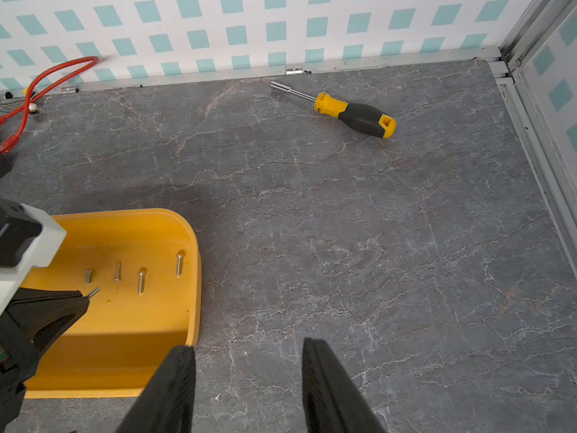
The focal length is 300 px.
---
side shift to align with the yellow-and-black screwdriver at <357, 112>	right 14.1 centimetres
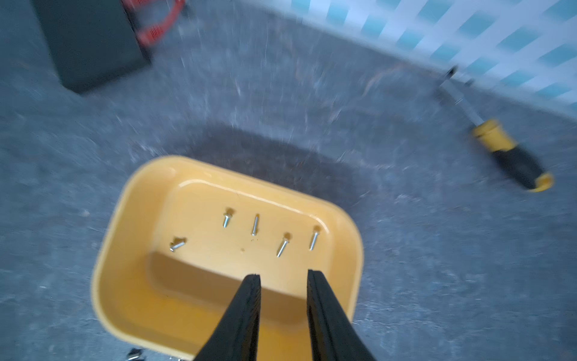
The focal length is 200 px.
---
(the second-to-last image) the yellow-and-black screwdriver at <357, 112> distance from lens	40.6 centimetres
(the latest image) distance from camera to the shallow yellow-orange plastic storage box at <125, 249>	21.7 centimetres
